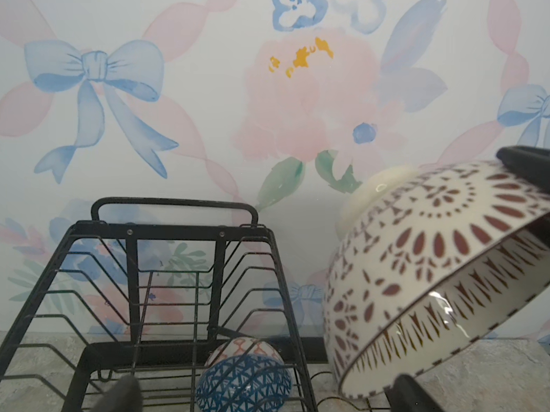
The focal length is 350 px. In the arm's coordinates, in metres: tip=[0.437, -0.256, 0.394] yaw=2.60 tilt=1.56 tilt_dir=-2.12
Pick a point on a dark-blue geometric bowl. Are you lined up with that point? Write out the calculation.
Dark-blue geometric bowl: at (244, 390)
Where the gripper would land if lowered vertically: below the image
Error right in the image ≈ 0.022 m
Error up in the image ≈ 0.201 m
Image right, in the arm's axes = (cos(yaw), sin(yaw)) = (cos(2.60), sin(2.60)) = (-0.857, 0.516)
Image up, in the arm's axes = (-sin(yaw), cos(yaw)) = (-0.516, -0.857)
Move = error right × image right + error up × image up = 0.022 × (-0.857, 0.516) + 0.201 × (-0.516, -0.857) = (-0.123, -0.161) m
New position = tip + move = (0.437, -0.256) + (-0.123, -0.161) = (0.314, -0.417) m
Distance to move = √((-0.123)² + (-0.161)²) = 0.203 m
Lined up (within 0.02 m)? 0.203 ≥ 0.02, so no
